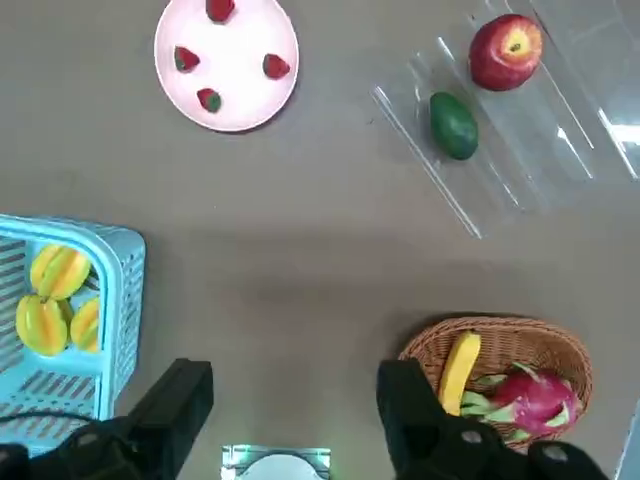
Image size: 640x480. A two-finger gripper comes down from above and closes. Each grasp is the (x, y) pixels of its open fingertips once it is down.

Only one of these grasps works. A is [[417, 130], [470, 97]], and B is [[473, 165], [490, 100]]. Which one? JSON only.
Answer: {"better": "A", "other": "slips"}

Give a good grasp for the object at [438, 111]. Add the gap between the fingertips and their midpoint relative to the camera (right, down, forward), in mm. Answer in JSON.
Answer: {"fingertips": [[426, 141], [472, 112]], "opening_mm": 74, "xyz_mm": [177, -164, 538]}

